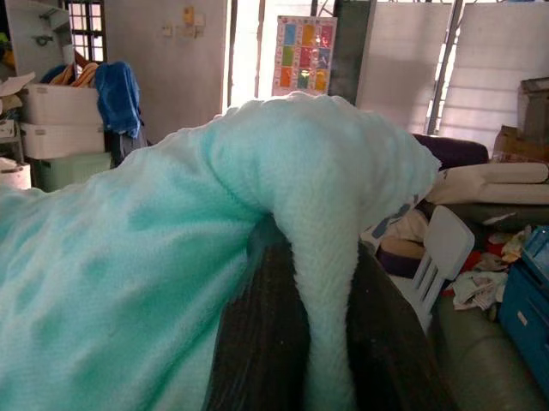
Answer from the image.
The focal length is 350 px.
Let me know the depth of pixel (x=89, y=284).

Close to 89 millimeters.

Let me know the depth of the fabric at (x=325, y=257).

Close to 64 millimeters.

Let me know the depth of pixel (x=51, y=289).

Close to 92 millimeters.

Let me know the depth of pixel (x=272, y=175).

Close to 80 millimeters.

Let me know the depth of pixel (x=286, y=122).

Close to 88 millimeters.

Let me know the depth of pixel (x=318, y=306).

Close to 62 millimeters.

